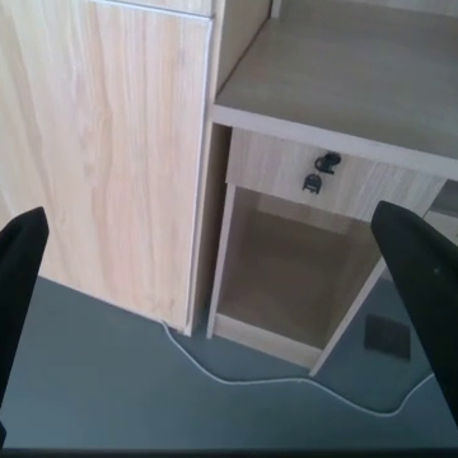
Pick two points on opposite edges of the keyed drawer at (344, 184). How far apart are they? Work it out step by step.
Physical size: about 27.3 cm
Endpoints: (231, 157), (429, 205)
Size in the image = sqrt((429 - 231)^2 + (205 - 157)^2) = 204 px
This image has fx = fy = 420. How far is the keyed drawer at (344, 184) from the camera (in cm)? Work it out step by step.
Distance = focal length * physical size / size in the image = 420 * 27.3 / 204 = 56.2 cm
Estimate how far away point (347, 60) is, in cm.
64.2
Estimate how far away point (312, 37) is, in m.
0.689
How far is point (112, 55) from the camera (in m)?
0.558
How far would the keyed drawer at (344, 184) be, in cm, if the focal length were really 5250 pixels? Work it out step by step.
Distance = focal length * physical size / size in the image = 5250 * 27.3 / 204 = 702.6 cm
